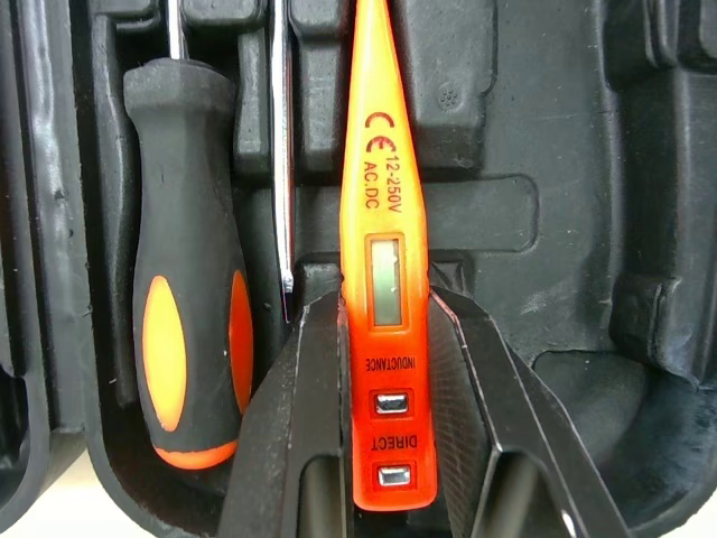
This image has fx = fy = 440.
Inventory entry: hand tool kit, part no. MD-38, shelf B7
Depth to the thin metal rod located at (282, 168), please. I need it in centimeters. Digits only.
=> 9.8
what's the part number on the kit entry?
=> MD-38
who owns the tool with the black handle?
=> can't tell from the photo
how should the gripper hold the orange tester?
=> Gently by the body, avoiding the display
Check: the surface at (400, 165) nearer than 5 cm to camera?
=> no
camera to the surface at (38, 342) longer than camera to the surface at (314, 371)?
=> yes
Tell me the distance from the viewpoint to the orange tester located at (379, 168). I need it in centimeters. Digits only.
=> 8.9
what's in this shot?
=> A black gripper is holding an orange voltage tester over a black molded tool case, with a black and orange handled screwdriver and a metal shaft beside it.
